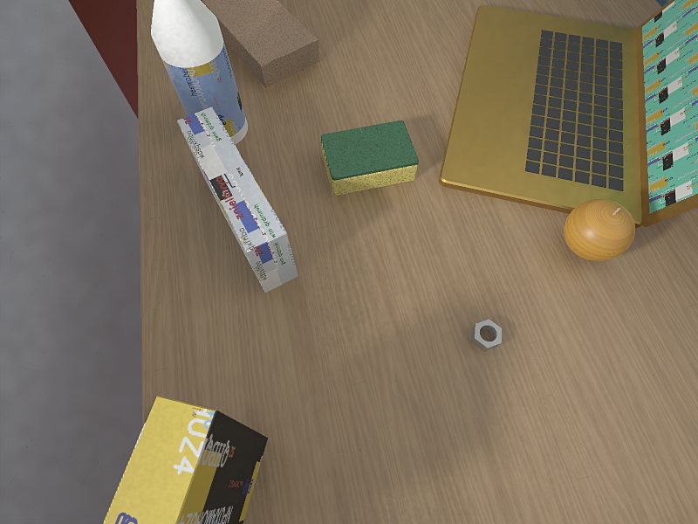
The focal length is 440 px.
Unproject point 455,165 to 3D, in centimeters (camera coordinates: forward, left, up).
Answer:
(52.0, -12.6, 11.5)

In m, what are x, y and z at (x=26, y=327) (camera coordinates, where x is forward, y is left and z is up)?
(0.563, 0.415, -0.084)

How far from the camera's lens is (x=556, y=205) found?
49.6 cm

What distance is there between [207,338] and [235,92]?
0.919 feet

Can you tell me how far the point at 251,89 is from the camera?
0.596 metres

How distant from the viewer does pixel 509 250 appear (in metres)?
0.482

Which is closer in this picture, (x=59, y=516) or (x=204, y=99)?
(x=204, y=99)

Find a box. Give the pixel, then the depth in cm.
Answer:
(240, 199), 40.3 cm

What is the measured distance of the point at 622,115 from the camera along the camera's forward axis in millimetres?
554

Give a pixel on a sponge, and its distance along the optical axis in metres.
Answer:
(369, 157), 0.496 metres

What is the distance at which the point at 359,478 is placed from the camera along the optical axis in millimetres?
381

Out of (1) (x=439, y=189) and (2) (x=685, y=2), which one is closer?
(1) (x=439, y=189)

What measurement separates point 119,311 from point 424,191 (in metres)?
0.645

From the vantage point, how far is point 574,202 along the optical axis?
1.627 ft

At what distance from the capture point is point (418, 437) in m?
0.396

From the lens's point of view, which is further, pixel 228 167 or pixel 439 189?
pixel 439 189

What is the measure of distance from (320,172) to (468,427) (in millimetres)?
325

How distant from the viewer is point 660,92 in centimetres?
53.7

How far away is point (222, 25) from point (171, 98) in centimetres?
12.8

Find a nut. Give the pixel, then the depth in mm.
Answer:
(489, 327), 434 mm

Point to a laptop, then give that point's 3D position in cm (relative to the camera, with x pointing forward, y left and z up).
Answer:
(579, 112), at (55.8, -29.4, 19.1)
